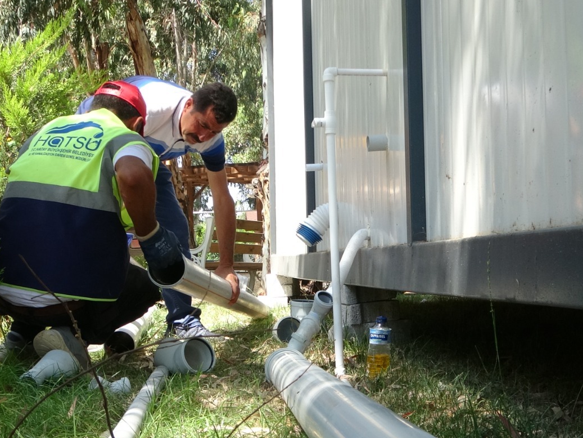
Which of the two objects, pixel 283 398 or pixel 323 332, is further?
pixel 323 332

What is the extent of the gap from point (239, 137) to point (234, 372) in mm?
23272

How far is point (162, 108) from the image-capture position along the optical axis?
4.49 metres

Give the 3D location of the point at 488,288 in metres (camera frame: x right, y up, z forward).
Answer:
(0.64, -0.23, 2.41)

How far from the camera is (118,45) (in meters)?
17.1

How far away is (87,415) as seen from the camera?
2620mm

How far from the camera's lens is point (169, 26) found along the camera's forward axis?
1763 cm

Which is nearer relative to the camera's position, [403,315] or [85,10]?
[403,315]

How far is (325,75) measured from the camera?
3.61m

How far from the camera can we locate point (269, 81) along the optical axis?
981cm

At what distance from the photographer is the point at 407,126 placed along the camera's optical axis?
3.30 metres

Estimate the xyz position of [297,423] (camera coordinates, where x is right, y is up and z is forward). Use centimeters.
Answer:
(2, -66, 242)

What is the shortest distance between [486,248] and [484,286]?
0.13m

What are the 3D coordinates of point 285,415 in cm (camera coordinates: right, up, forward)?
(-2, -66, 252)

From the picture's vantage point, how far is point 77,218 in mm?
3324

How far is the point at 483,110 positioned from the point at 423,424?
1091mm

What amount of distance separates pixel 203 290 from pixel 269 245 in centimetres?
736

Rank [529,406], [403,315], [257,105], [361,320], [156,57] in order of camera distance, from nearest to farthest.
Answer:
[529,406], [361,320], [403,315], [156,57], [257,105]

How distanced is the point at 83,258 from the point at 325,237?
218cm

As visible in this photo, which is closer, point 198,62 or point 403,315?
point 403,315

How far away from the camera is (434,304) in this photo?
647cm

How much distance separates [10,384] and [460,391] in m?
1.75

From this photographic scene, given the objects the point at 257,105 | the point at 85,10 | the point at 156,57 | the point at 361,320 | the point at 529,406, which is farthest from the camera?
the point at 257,105
